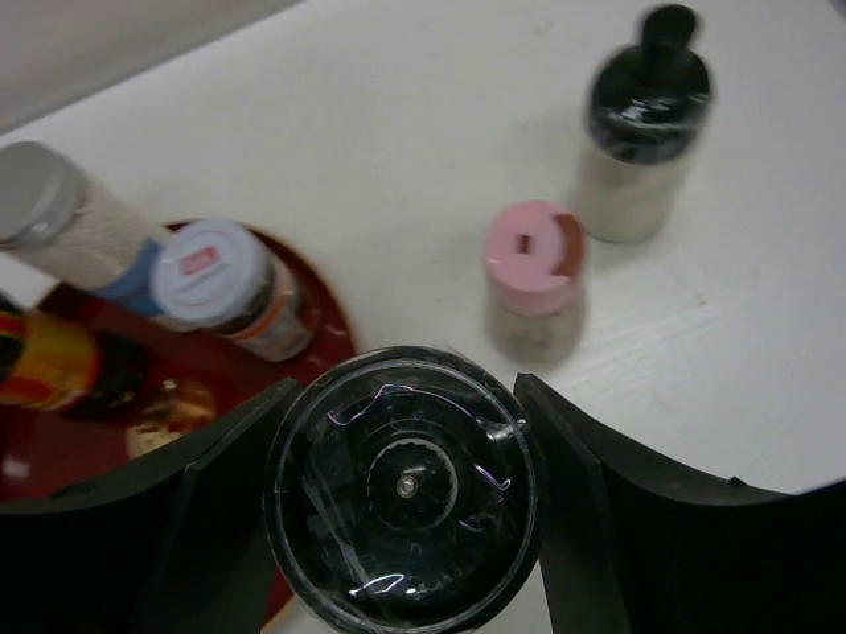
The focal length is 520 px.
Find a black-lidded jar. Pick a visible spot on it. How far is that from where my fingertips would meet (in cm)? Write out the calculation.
Where the fingertips would meet: at (407, 389), depth ≈ 14.9 cm
Black-lidded jar: at (651, 99), depth ≈ 23.5 cm
Forward = object depth − fingertip depth = 23.5 − 14.9 = 8.6 cm
Right of the fingertips ≈ 10.8 cm
Down from the fingertips ≈ -12.1 cm
Distance = √(forward² + right² + down²) = √(8.6² + 10.8² + (-12.1)²) = 18.4 cm
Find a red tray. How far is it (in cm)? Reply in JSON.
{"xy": [50, 452], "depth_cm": 37.4}
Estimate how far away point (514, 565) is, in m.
0.104
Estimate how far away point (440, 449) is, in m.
0.109
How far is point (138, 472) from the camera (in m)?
0.082
